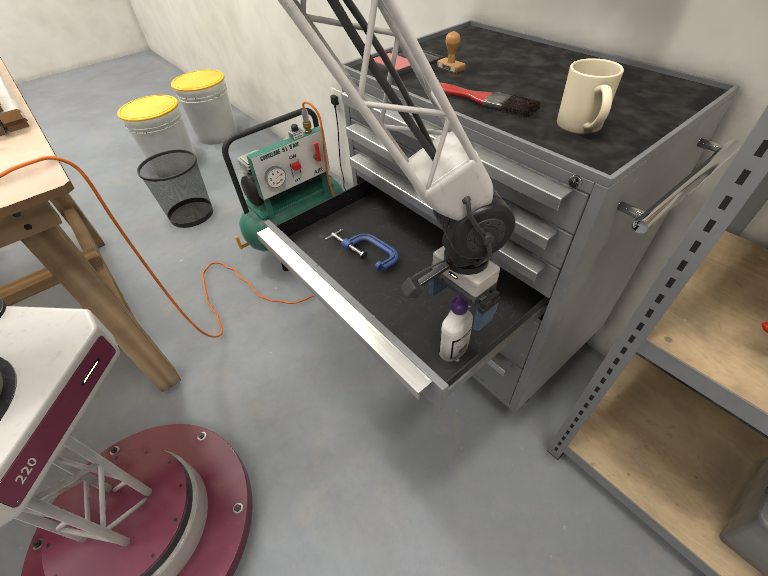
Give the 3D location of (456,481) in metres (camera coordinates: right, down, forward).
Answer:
(0.205, 0.546, 1.145)

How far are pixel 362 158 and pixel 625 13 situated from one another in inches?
25.58

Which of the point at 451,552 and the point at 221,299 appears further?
the point at 221,299

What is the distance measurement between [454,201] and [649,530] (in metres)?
1.091

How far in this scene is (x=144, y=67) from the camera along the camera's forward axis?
3596mm

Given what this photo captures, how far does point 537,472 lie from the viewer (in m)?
1.150

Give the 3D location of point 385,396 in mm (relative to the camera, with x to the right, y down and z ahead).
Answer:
(5, 356, 1332)

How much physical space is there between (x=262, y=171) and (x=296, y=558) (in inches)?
46.68

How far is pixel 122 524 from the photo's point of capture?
0.966 m

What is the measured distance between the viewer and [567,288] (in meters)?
0.762

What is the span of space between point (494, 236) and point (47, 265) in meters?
1.011

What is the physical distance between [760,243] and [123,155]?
3.032m

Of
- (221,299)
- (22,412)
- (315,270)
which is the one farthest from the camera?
(221,299)

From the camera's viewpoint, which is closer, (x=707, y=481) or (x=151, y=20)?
(x=707, y=481)

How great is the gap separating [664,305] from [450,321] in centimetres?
34.9

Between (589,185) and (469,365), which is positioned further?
(469,365)

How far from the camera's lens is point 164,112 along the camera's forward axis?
2097 mm

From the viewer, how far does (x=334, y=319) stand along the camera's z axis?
61.46 inches

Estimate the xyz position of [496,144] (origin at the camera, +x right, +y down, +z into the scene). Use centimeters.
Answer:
(19.9, -25.3, 71.5)

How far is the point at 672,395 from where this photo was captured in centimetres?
118.0

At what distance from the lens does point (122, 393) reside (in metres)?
1.388

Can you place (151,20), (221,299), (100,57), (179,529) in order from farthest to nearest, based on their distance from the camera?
(100,57) → (151,20) → (221,299) → (179,529)

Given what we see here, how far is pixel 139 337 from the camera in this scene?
1.205 meters
